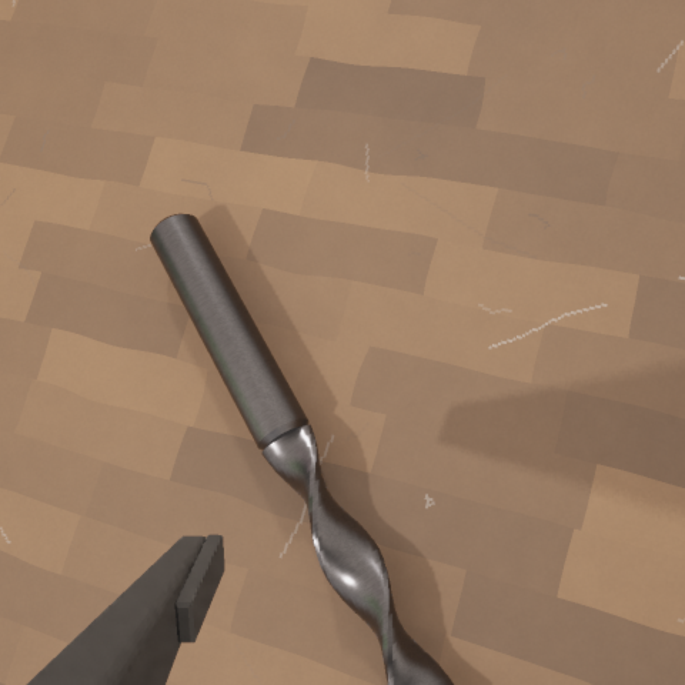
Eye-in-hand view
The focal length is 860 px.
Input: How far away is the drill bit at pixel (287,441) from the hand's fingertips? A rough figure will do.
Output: Around 6 centimeters, I'd say.
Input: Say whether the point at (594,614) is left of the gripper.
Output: no
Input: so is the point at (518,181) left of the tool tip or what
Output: no
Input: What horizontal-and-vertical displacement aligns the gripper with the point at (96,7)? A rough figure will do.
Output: 9 centimeters to the left and 9 centimeters up.
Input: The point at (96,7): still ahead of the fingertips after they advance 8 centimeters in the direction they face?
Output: yes
